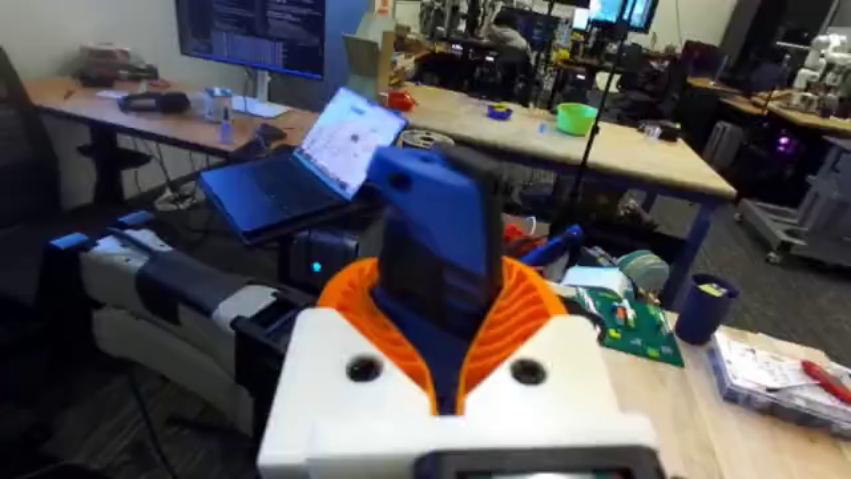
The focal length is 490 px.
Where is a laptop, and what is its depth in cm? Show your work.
Location: (267, 192)
Edges: (227, 217), (397, 114)
Size in the image = sqrt((397 - 227)**2 + (217 - 114)**2) = 199 px
Actual size ~ 41.7 cm
Depth = focal length * actual size / size in the image = 490 * 41.7 / 199 = 102.7 cm
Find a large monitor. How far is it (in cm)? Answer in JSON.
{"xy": [258, 33], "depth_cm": 179.2}
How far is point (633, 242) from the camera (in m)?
2.230
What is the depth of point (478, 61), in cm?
308.2
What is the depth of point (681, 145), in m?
2.689
